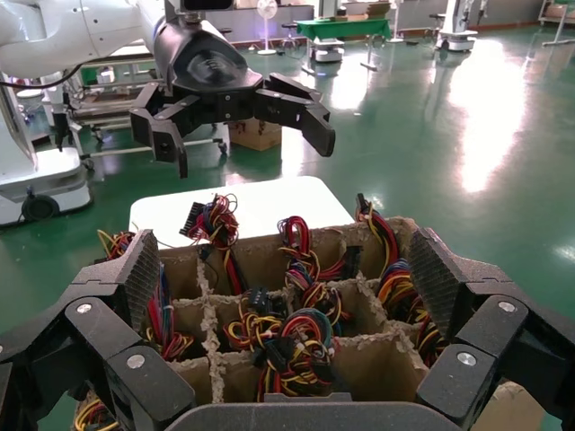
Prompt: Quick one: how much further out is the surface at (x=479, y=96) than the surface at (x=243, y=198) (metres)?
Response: 3.19m.

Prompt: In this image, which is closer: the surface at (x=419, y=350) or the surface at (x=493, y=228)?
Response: The surface at (x=419, y=350).

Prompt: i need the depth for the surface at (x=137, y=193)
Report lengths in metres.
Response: 2.60m.

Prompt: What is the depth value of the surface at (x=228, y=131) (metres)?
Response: 3.32m.

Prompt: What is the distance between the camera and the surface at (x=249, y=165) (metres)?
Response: 2.96m.

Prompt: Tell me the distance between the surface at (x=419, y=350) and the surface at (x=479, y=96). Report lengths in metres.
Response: 4.55m.

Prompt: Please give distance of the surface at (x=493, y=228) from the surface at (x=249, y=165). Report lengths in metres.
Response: 1.66m.

